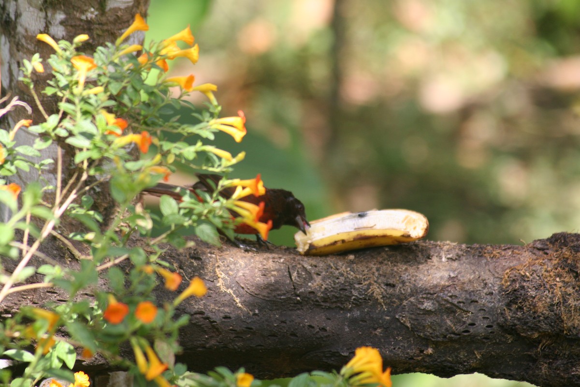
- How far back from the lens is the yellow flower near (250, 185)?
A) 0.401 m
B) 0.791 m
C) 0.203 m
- B
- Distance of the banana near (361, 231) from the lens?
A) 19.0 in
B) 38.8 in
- B
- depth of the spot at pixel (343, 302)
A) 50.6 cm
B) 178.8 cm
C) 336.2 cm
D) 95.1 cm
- D
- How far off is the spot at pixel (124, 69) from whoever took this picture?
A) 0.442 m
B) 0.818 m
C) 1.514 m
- B
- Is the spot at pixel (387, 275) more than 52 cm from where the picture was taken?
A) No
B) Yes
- B
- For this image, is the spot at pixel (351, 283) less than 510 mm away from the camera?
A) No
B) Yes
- A
